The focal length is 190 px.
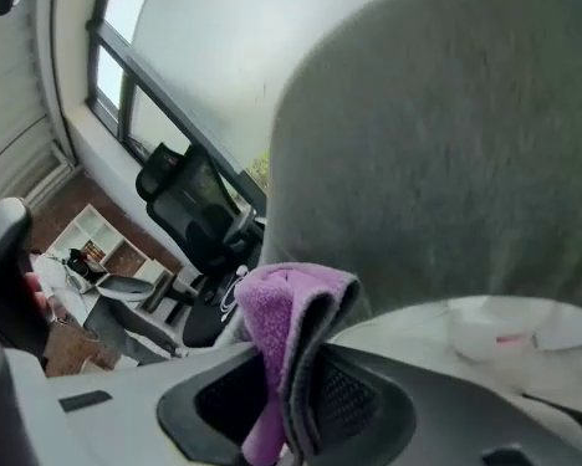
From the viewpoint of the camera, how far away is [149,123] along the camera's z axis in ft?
4.092

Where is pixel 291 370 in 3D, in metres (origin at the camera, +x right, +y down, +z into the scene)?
(0.001, 0.070, 0.080)

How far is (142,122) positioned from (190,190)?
1170mm

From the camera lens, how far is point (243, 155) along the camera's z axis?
3.845ft

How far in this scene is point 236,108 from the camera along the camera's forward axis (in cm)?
92.8

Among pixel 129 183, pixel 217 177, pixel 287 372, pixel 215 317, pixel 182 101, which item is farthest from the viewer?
pixel 129 183

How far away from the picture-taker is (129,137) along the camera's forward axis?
55.69 inches

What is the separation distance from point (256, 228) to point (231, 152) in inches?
31.66

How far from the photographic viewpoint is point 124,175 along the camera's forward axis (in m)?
1.437

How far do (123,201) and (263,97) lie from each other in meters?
2.168

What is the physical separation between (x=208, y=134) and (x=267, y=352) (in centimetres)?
136.2

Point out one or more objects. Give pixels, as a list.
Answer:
- purple cloth (266, 301)

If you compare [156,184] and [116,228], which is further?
[116,228]

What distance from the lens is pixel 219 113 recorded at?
3.243 feet

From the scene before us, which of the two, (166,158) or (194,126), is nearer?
(166,158)

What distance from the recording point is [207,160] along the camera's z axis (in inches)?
31.47

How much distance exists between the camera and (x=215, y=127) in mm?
1078

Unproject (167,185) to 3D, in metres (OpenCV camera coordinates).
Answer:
(-0.631, -0.255, 0.857)
